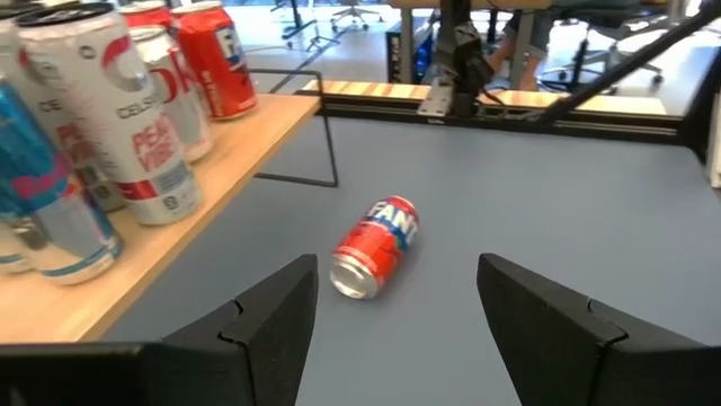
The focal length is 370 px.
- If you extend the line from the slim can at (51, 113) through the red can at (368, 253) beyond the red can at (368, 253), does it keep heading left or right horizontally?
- right
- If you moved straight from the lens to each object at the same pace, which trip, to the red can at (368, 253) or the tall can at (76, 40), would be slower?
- the red can
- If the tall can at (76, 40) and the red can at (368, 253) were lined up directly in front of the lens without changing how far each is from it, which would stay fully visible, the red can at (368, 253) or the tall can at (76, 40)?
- the tall can
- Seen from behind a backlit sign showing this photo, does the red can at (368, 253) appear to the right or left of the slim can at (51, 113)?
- left
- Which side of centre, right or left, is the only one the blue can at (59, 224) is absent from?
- right
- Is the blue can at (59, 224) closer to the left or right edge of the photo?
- left
